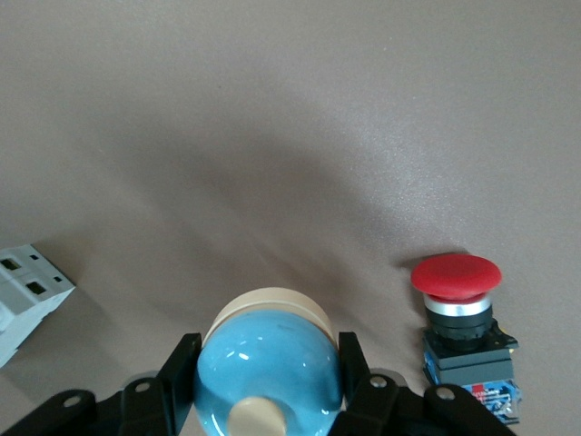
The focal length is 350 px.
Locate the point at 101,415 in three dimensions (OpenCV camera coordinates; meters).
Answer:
(-0.058, 0.059, 0.105)

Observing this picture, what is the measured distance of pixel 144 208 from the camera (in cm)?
18.5

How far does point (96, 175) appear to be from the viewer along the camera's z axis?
0.605 ft

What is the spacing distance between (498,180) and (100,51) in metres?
0.206

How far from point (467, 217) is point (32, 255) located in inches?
9.05

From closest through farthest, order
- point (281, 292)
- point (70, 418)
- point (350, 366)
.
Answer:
point (70, 418)
point (350, 366)
point (281, 292)

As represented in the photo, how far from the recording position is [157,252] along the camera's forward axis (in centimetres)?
18.8

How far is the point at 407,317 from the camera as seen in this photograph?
0.597ft

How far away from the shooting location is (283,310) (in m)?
0.135

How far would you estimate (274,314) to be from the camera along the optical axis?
0.430 feet

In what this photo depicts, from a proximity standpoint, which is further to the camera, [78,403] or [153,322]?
[153,322]

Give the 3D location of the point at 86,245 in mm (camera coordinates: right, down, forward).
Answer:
(-113, 14, 191)

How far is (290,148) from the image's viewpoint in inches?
6.85

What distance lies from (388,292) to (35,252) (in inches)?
7.57

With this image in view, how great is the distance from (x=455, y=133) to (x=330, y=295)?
10.0 centimetres

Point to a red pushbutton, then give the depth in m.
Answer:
(458, 327), 0.151 m

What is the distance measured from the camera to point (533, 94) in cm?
16.1

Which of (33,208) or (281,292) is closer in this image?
(281,292)
